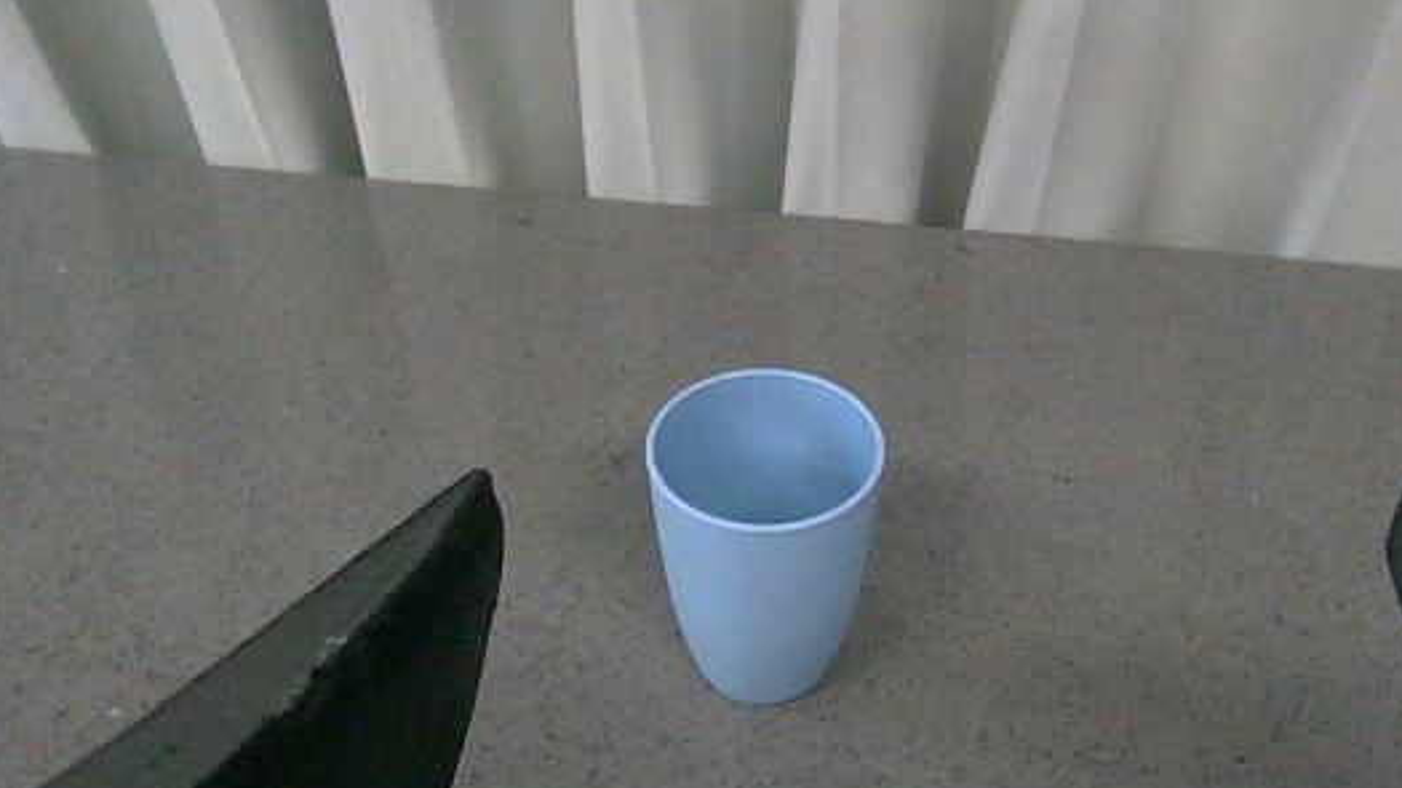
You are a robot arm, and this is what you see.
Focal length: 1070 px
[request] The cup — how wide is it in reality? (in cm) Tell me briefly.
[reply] Best guess: 6.5 cm.
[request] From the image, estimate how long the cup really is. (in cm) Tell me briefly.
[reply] Roughly 11.6 cm at its longest.
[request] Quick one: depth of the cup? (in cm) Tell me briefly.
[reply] Somewhere near 39.3 cm.
